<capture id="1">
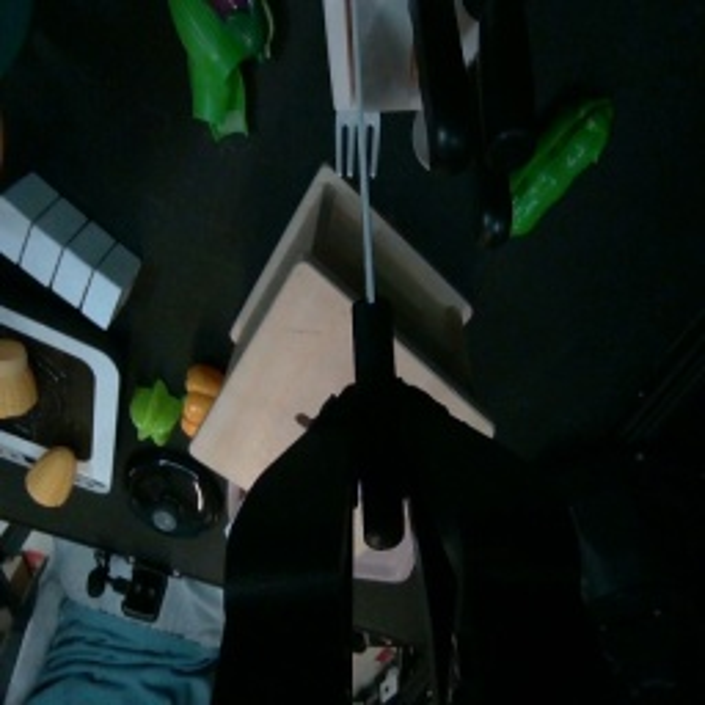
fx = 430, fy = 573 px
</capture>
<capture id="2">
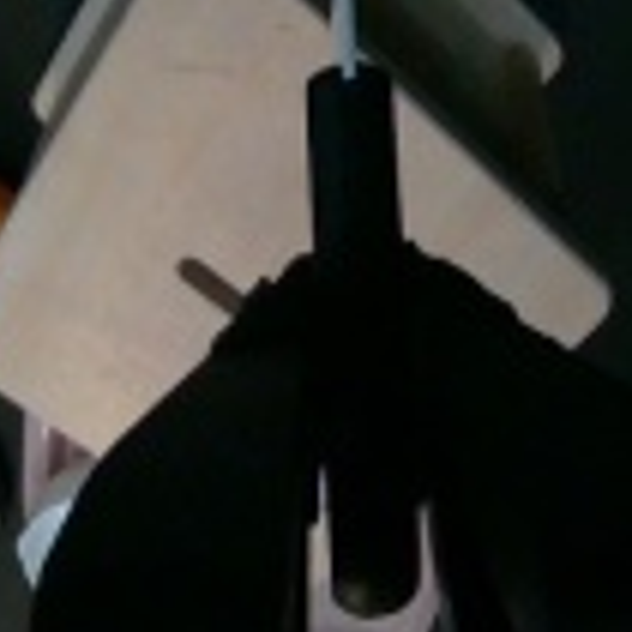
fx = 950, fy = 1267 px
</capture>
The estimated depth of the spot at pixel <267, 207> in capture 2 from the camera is 0.258 m.
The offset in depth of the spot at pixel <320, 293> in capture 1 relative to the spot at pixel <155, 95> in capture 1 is -0.059 m.
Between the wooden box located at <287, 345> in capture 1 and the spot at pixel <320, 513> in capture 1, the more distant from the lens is the wooden box located at <287, 345> in capture 1.
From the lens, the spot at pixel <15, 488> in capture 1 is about 0.504 m away.
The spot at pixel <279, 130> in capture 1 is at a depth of 0.292 m.
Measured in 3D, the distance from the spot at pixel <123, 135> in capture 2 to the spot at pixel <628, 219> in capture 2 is 0.229 m.
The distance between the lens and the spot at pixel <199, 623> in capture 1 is 0.802 m.
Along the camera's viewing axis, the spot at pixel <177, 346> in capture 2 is 0.289 m out.
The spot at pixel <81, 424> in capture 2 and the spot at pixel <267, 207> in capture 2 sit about 0.095 m from each other.
